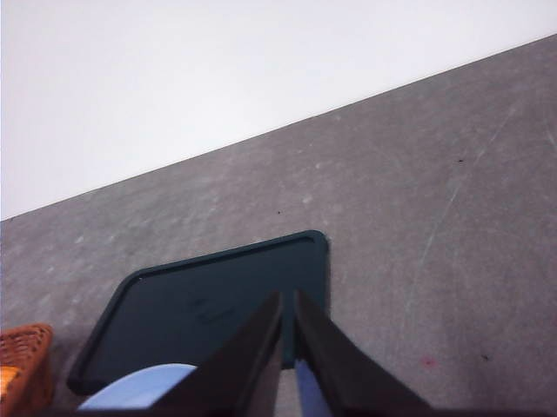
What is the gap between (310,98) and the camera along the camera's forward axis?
0.71m

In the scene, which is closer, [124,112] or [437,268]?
[437,268]

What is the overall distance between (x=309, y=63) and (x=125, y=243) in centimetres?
41.9

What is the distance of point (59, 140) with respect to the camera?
77.6 centimetres

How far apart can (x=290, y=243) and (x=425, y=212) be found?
0.479 ft

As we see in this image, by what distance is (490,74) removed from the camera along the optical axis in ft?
1.99

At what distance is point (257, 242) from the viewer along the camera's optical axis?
0.47 metres

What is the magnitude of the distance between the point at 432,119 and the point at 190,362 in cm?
44.4

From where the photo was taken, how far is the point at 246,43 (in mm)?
660

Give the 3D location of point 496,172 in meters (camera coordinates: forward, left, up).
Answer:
(0.417, -0.221, 0.037)

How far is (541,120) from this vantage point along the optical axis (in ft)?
1.51

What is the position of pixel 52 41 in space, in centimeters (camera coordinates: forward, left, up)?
(66.9, 39.6, 28.3)

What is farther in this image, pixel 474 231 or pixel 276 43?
pixel 276 43

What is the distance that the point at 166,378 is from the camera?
0.28 meters

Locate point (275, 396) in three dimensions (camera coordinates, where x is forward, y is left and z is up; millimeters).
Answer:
(99, 3, -48)

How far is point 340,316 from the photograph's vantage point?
33.8 centimetres

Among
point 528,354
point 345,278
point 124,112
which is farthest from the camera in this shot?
point 124,112

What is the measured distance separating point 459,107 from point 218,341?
45.0cm

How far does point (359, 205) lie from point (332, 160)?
129 mm

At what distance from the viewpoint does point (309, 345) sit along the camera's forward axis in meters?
0.09

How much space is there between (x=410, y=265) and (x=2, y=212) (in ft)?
2.99

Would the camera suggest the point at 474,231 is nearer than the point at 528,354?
No

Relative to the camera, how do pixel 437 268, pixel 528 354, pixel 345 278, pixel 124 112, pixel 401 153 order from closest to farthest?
pixel 528 354 < pixel 437 268 < pixel 345 278 < pixel 401 153 < pixel 124 112
